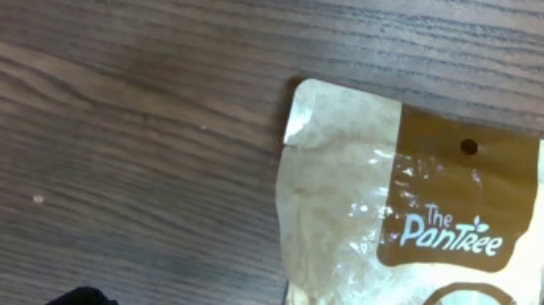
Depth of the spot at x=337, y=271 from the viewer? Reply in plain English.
The range from the camera to the spot at x=337, y=271 is 0.204m.
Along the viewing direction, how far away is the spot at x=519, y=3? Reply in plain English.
In this image, the depth of the spot at x=519, y=3 is roughly 0.208m.
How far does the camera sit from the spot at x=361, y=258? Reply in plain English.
The spot at x=361, y=258 is at a depth of 0.198m.
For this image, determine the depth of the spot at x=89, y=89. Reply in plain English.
The distance between the lens and the spot at x=89, y=89 is 0.225m.
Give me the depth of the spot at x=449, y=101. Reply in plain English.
The camera sees the spot at x=449, y=101 at a depth of 0.220m.
